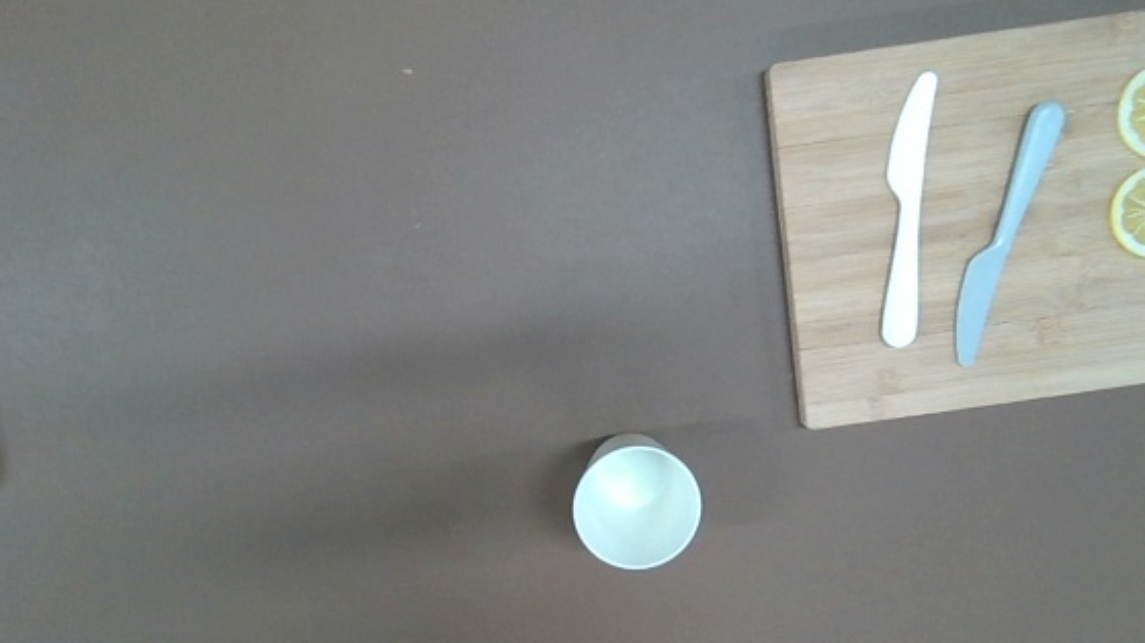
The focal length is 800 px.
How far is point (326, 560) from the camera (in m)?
0.560
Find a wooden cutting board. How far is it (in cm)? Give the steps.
Position in the image: (1086, 318)
Edges: (997, 32), (1047, 395)
Apparent span = √((1047 - 997)² + (395 - 32)²) = 366 px
True span ≈ 23.7 cm
Distance from the camera = focal length × true span / apparent span = 800 × 23.7 / 366 = 51.8 cm
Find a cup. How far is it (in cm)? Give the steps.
Position in the image: (635, 498)
Edges: (596, 556), (673, 457)
Apparent span = √((673 - 596)² + (556 - 457)²) = 125 px
True span ≈ 8.0 cm
Distance from the camera = focal length × true span / apparent span = 800 × 8.0 / 125 = 51.2 cm
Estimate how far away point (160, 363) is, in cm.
53.7
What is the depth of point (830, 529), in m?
0.559
